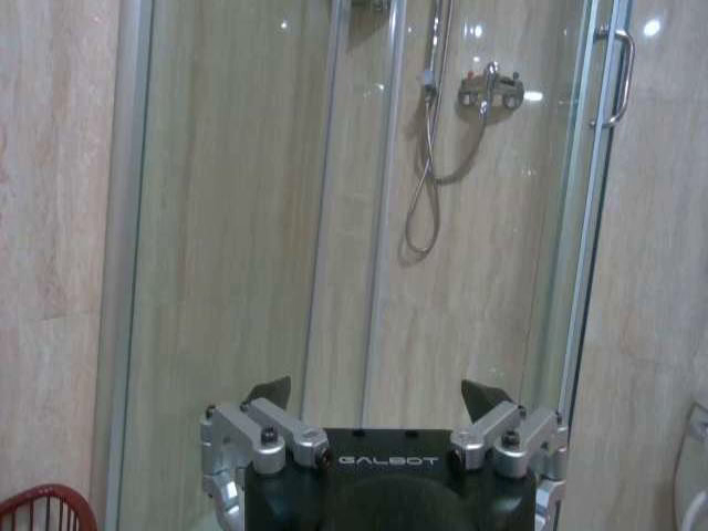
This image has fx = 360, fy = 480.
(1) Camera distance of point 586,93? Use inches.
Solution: 31.4 inches
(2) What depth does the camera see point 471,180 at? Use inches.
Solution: 47.0 inches
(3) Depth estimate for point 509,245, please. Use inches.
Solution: 45.4 inches
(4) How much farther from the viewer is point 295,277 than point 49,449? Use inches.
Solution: 18.0 inches
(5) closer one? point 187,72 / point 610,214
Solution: point 187,72
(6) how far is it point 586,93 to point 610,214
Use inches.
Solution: 15.5 inches
